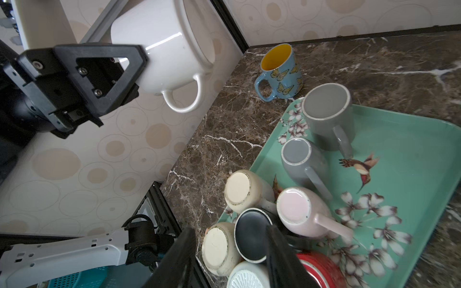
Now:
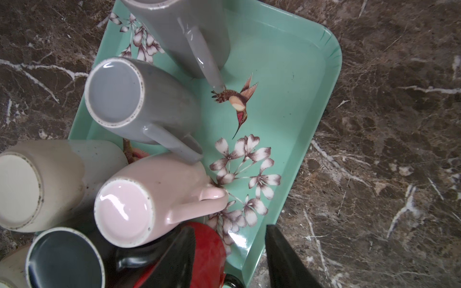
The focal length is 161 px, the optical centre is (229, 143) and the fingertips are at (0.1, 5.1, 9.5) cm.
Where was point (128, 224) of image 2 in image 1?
[294, 212]
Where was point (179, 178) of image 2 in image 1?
[320, 201]
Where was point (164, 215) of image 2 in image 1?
[314, 215]
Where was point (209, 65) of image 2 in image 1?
[344, 142]
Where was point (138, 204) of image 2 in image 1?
[302, 202]
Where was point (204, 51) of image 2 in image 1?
[342, 135]
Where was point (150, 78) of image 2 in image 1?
[312, 146]
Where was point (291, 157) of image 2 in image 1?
[423, 221]
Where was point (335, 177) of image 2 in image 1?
out of view
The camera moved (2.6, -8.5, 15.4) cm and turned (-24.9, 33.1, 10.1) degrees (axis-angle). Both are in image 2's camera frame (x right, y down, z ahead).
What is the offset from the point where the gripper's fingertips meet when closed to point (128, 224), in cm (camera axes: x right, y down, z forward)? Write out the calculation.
In image 1: (294, 212)
Lens distortion: small
With the camera's turn undone = (294, 212) rotated by (24.9, -33.1, -10.1) degrees = (199, 132)
Parallax in y = 132 - 224 = -92 px
Pixels from centre = 132 - 143 = -11 px
Depth = (focal length × move down - pixels from centre × move ahead) / parallax = (161 × (-8.5) - (-11) × 15.4) / (-92) = (-1368.5 - (-169.4)) / (-92) = -1199.1 / (-92) = 13.0 cm
Right of the camera ≈ -8.2 cm
Down from the camera ≈ 6.1 cm
Offset = (right, down, depth) - fingertips = (-8.2, 6.1, 13.0) - (0.1, 5.1, 9.5) = (-8.3, 1.0, 3.5) cm
Between the fingers? no
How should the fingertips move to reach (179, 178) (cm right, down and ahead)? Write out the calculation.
In image 1: (320, 201)
Lens distortion: small
With the camera's turn undone = (320, 201) rotated by (24.9, -33.1, -10.1) degrees = (218, 118)
Parallax in y = 118 - 178 = -60 px
Pixels from centre = 118 - 143 = -25 px
Depth = (focal length × move down - pixels from centre × move ahead) / parallax = (161 × (-8.5) - (-25) × 15.4) / (-60) = (-1368.5 - (-385)) / (-60) = -983.5 / (-60) = 16.4 cm
Right of the camera ≈ -5.1 cm
Down from the camera ≈ 3.4 cm
Offset = (right, down, depth) - fingertips = (-5.1, 3.4, 16.4) - (0.1, 5.1, 9.5) = (-5.2, -1.7, 6.9) cm
Between the fingers? no
